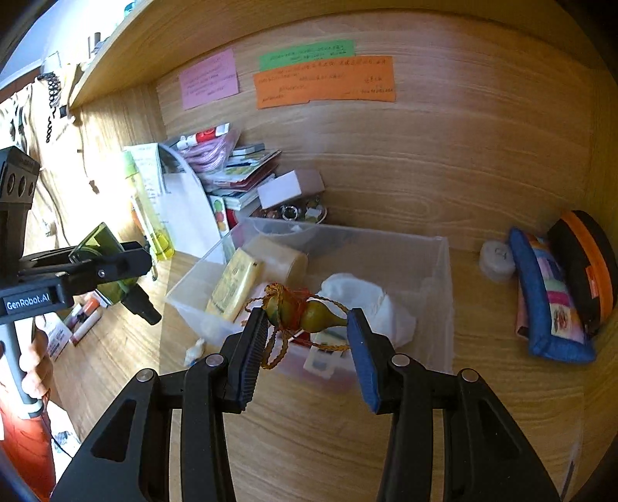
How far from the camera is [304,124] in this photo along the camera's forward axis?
0.308 m

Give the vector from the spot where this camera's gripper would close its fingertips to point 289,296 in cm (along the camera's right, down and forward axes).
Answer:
(-0.9, -1.7, -1.5)

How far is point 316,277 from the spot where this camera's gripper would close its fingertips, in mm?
184

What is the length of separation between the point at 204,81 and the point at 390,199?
0.377m

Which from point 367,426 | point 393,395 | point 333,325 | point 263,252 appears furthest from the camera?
point 263,252

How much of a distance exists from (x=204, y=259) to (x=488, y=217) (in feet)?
1.251

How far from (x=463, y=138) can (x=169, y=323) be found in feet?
1.484

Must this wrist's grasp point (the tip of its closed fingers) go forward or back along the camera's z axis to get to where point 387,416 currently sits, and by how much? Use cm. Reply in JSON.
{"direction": "forward", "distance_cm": 3.3}

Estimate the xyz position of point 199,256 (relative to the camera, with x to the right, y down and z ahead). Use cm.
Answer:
(-18.4, 0.1, 38.6)

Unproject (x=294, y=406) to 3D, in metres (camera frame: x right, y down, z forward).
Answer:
(-0.010, 0.134, 0.182)

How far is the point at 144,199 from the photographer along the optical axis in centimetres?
33.8

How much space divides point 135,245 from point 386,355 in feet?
0.652

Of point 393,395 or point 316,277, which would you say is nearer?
point 393,395

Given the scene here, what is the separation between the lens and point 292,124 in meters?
0.316

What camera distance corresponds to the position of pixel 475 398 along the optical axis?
5.1cm

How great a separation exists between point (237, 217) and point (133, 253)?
212 millimetres

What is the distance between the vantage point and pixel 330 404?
180mm

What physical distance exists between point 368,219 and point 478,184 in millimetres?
178

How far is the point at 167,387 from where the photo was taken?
0.205 feet

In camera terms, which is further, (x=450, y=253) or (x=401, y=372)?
(x=450, y=253)

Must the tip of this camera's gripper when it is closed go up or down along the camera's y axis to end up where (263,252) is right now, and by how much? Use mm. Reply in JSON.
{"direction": "up", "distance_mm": 41}

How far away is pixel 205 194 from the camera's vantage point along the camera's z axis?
12.44 inches

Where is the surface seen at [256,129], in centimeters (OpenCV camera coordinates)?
(-8.1, -20.5, 34.3)

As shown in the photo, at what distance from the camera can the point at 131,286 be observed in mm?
138

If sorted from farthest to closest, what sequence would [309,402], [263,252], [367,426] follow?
[263,252]
[309,402]
[367,426]

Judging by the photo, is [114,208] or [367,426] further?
[114,208]

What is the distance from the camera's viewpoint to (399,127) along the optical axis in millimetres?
258
